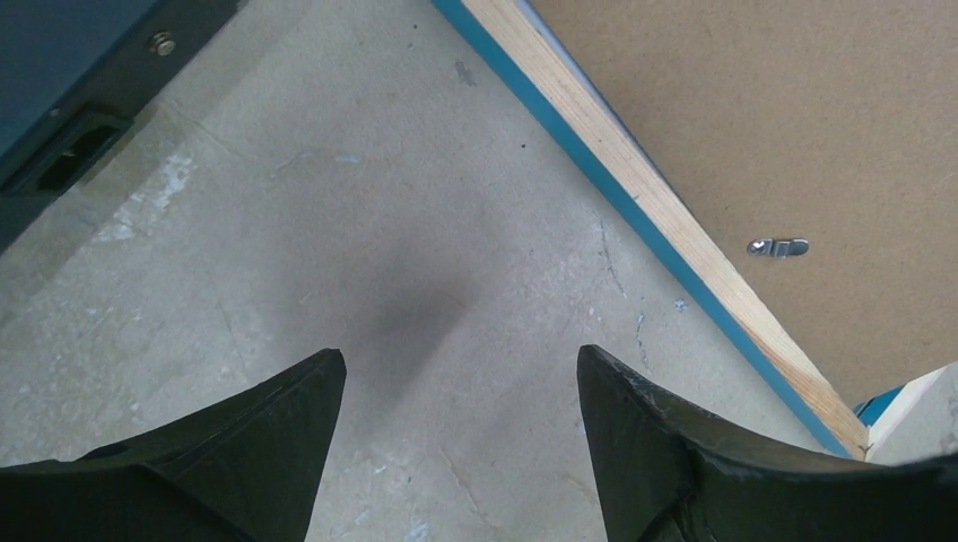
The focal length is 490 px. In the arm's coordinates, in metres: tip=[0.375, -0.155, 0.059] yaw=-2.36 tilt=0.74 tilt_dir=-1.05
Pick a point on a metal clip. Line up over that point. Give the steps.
Metal clip: pixel (763, 247)
Going straight down, the gripper lands at: (439, 324)
Offset right in the picture: about 0.146 m
Offset up in the picture: about 0.030 m
Picture right, in the arm's axes = (cos(yaw), sin(yaw)) = (cos(-2.36), sin(-2.36)) = (-0.710, -0.704)
Picture up, in the arm's axes = (-sin(yaw), cos(yaw)) = (0.704, -0.710)
Move = offset right * picture right + offset up * picture up = 0.146 * (-0.710, -0.704) + 0.030 * (0.704, -0.710) = (-0.083, -0.124) m
New position = tip + move = (0.375, -0.155) + (-0.083, -0.124) = (0.292, -0.279) m
Length of the move = sqrt((-0.083)^2 + (-0.124)^2) = 0.149 m
Lined up to begin with (within 0.02 m)? 0.149 >= 0.02, so no
